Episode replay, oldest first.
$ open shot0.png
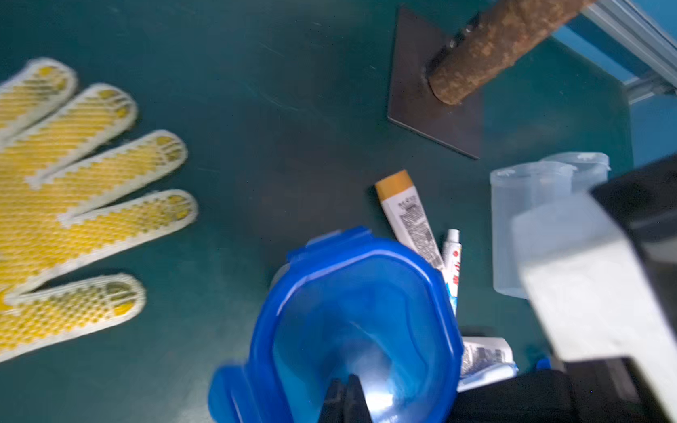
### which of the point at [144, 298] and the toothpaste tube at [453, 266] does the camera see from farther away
the toothpaste tube at [453, 266]

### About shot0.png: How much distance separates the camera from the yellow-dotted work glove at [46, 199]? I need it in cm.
17.8 cm

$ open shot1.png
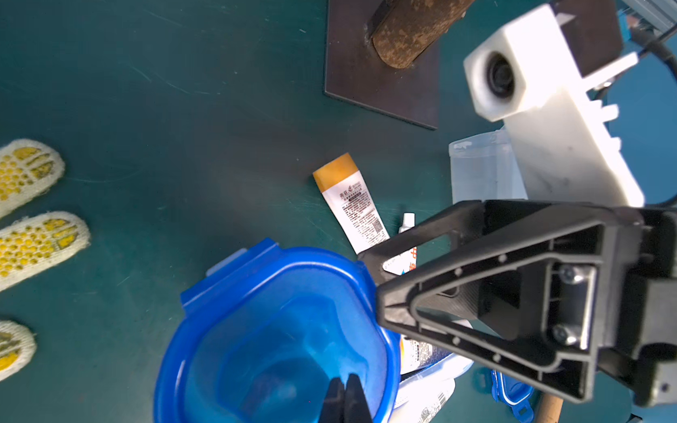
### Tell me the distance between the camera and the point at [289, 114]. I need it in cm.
24.6 cm

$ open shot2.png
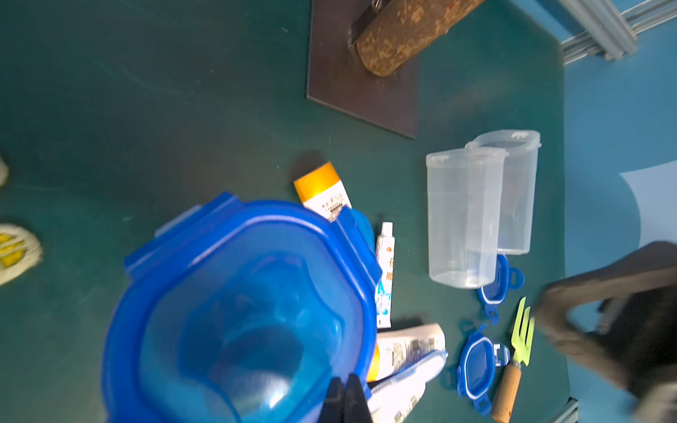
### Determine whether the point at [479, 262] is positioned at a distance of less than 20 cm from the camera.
nope

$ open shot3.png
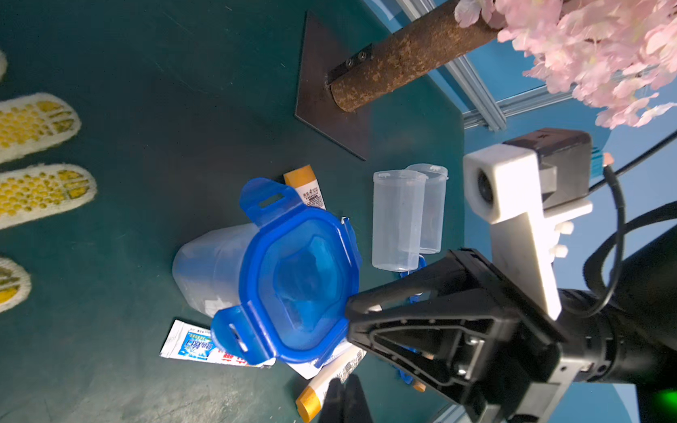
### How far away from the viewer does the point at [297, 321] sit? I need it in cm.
15.2 cm

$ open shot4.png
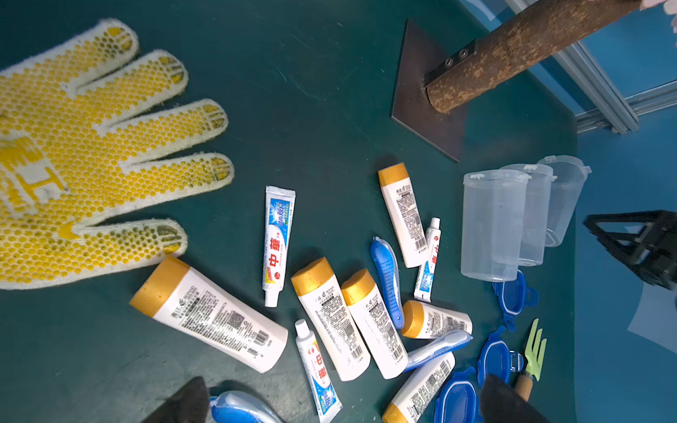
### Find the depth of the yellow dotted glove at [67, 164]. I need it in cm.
19.2 cm

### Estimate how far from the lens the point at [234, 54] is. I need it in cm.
26.0 cm

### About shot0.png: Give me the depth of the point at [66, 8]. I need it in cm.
20.1 cm

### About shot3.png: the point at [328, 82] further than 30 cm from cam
yep

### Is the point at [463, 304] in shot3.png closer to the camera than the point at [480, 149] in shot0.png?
yep

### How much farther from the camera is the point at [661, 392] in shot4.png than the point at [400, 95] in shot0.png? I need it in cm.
18.3 cm

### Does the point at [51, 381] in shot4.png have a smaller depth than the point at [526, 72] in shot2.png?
yep

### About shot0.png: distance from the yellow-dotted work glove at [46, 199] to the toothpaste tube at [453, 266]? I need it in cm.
33.5 cm

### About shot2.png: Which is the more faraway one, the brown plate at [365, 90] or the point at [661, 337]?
the brown plate at [365, 90]

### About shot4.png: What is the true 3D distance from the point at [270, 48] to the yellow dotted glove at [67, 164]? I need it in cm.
18.8 cm

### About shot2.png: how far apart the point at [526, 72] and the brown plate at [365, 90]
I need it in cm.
36.8 cm

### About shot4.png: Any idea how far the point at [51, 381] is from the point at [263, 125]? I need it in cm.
23.6 cm

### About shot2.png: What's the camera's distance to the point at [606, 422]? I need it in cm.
50.2 cm

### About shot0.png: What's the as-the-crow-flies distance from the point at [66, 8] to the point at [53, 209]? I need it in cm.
13.2 cm

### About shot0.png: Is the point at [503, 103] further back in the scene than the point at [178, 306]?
yep

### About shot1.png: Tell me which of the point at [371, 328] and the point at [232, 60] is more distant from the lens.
the point at [232, 60]

